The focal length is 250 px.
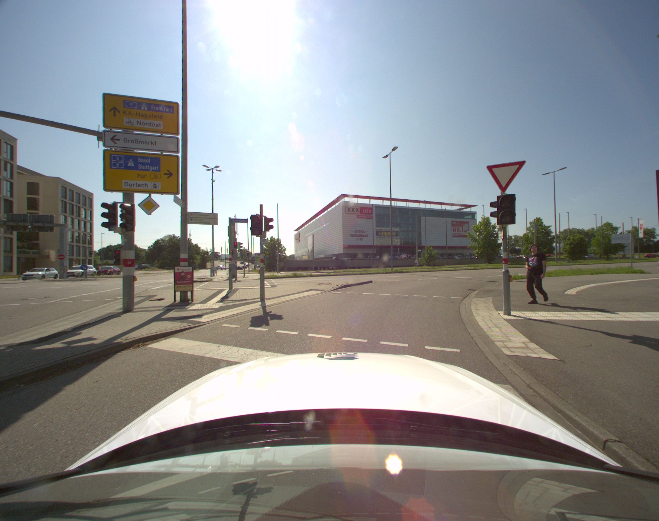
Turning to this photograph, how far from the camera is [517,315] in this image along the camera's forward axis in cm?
619

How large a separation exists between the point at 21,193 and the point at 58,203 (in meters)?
6.64

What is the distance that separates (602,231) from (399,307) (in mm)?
89903

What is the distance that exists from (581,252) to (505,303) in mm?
76572

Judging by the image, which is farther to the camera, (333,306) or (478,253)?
(478,253)

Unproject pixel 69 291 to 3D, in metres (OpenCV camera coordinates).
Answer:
(-13.90, 1.69, 12.96)

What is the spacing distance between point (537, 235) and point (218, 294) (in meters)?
68.4

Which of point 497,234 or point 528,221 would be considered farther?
point 528,221

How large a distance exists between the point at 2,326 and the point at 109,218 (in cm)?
327

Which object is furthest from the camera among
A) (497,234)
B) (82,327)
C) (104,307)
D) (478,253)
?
(478,253)

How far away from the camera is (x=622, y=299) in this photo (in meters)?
6.98

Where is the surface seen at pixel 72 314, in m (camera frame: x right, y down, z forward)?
(-7.54, 1.57, 7.10)

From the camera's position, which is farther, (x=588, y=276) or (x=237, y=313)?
(x=588, y=276)

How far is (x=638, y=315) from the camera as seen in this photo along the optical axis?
5.42 metres

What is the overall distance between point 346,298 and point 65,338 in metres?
7.28

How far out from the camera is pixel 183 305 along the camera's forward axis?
317 inches

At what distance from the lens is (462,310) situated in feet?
23.4

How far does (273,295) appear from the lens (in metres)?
9.97

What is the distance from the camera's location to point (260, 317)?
640 centimetres

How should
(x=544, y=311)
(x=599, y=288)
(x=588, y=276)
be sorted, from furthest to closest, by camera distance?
(x=588, y=276)
(x=599, y=288)
(x=544, y=311)

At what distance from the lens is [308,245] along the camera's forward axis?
148 feet

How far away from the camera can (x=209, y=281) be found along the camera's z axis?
1912 cm

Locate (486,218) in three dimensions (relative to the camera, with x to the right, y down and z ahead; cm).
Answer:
(3255, -865, 5278)
